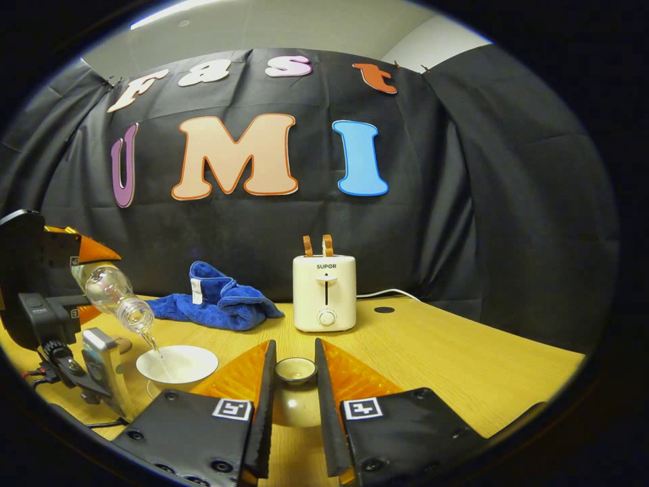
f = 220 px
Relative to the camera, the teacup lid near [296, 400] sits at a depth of 90 mm.
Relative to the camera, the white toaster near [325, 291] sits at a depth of 412 mm.
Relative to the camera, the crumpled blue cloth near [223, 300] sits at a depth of 388 mm.
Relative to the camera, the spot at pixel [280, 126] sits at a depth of 612 mm.
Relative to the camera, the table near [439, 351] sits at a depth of 291 mm.
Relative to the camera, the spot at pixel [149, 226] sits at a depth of 535 mm.
